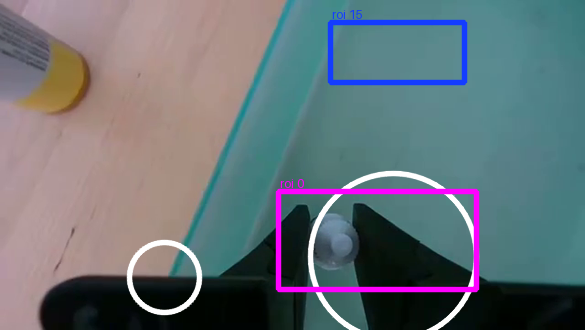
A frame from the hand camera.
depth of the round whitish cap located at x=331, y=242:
8.5 cm
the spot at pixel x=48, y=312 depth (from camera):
3.5 cm
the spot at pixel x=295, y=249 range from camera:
7.0 cm
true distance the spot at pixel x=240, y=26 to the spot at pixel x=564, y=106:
15.1 cm
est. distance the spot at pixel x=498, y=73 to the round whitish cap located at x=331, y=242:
11.4 cm
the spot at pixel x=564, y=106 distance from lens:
13.1 cm
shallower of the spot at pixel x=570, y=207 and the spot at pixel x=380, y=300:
The spot at pixel x=380, y=300
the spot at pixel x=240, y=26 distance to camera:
13.7 cm
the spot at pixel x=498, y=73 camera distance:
13.3 cm
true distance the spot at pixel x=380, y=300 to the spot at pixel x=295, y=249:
2.1 cm
